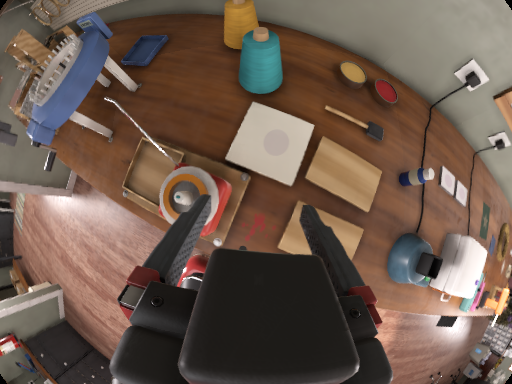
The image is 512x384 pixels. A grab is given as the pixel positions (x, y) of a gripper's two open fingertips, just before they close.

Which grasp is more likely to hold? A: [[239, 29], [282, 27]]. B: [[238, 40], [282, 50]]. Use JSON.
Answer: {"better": "B", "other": "misses"}

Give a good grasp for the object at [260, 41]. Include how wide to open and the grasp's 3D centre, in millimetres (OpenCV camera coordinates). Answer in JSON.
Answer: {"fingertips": [[237, 47], [284, 47]], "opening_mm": 84, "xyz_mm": [9, -256, 266]}

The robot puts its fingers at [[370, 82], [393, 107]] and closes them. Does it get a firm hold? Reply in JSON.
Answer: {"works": true}

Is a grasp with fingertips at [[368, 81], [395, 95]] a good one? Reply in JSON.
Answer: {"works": true}

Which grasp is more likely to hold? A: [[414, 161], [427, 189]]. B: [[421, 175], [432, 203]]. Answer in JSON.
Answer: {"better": "A", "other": "finger_hits_object"}

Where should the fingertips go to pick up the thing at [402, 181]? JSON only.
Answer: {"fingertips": [[418, 163], [422, 188]]}

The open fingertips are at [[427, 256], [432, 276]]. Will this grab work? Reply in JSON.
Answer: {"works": false, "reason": "finger_hits_object"}

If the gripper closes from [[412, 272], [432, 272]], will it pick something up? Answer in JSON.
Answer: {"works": true}

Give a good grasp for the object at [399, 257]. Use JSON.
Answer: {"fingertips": [[425, 279], [435, 253]]}

